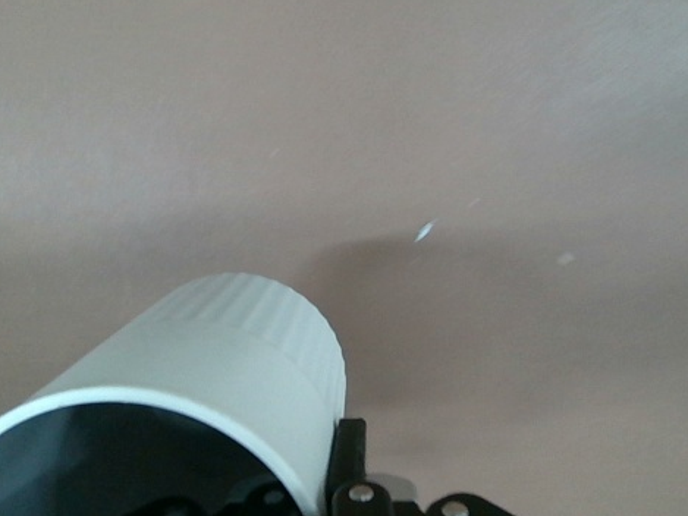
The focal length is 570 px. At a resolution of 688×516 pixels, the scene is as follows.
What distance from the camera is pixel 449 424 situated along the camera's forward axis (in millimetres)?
270

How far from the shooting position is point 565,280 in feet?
0.834

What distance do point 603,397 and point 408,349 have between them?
0.094 meters

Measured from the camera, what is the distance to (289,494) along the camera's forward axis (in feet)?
0.383

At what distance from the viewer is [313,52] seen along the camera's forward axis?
0.806ft

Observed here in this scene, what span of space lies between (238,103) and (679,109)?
0.192 meters

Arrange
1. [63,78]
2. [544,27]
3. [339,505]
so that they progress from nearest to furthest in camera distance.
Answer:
1. [339,505]
2. [544,27]
3. [63,78]

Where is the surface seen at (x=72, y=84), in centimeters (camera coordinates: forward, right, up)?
(26.2, -12.4, 8.0)

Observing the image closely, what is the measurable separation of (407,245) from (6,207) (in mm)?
193

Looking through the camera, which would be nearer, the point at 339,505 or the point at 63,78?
the point at 339,505

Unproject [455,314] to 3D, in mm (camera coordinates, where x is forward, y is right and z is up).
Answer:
(261, 52, -26)

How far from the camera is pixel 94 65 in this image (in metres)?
0.259

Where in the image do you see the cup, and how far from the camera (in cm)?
(176, 433), 18.6 cm

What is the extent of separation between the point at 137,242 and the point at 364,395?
0.129 m

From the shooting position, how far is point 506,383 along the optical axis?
0.875 ft

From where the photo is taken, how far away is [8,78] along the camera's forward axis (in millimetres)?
267

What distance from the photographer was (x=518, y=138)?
246 millimetres
